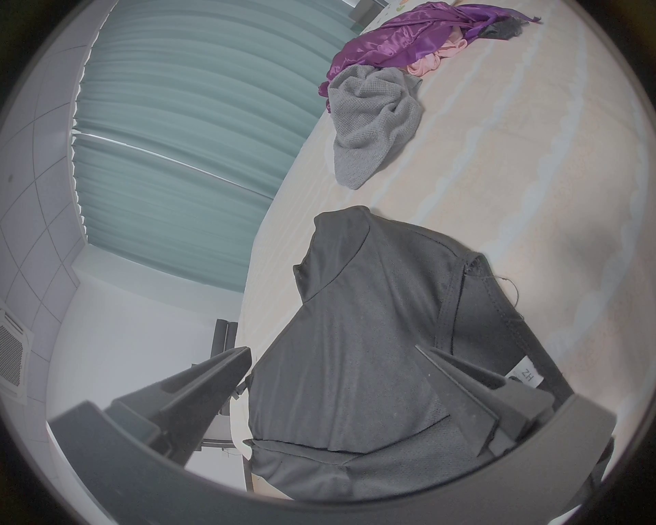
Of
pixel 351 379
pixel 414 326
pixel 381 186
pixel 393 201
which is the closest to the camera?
pixel 414 326

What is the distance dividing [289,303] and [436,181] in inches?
13.23

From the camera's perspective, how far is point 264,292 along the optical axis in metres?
0.59

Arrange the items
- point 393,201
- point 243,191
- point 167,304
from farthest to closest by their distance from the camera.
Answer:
point 167,304 → point 243,191 → point 393,201

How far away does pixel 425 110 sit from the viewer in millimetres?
181

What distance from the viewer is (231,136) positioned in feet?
3.51

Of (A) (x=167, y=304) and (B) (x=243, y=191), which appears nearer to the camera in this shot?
(B) (x=243, y=191)

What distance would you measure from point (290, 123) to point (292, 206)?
970 mm

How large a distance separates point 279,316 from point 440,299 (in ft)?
1.19

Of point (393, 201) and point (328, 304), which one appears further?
point (328, 304)

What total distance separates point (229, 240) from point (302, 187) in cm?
156.8

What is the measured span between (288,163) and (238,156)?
1.357 feet

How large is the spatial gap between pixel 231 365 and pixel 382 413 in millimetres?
132

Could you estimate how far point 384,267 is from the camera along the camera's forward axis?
6.74 inches

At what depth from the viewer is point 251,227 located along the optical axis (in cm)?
172.0

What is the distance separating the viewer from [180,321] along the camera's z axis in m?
1.76

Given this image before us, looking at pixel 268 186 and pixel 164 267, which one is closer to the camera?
pixel 268 186

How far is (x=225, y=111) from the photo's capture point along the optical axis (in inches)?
36.28

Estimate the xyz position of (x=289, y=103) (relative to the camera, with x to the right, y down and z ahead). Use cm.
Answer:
(-27.3, -113.5, 98.2)

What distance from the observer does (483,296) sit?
3.64 inches

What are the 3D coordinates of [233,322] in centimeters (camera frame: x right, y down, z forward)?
(-129.5, 81.5, 217.6)

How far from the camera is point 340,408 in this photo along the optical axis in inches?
5.98

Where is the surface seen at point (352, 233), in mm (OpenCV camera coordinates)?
(33, -38, 233)
